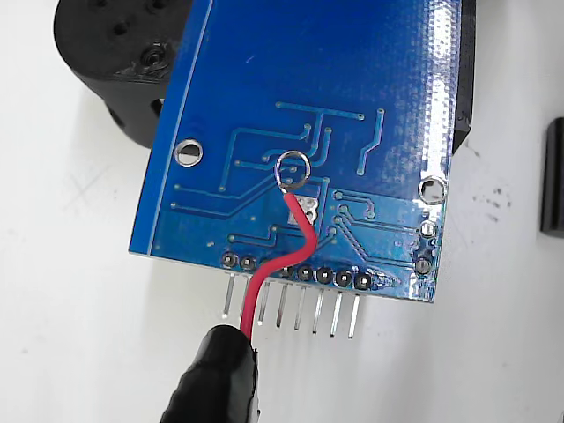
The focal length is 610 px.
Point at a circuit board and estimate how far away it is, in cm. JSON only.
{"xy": [352, 71], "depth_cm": 18.1}
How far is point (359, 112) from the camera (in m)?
0.178
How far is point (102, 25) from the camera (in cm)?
19.5
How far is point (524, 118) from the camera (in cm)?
26.1
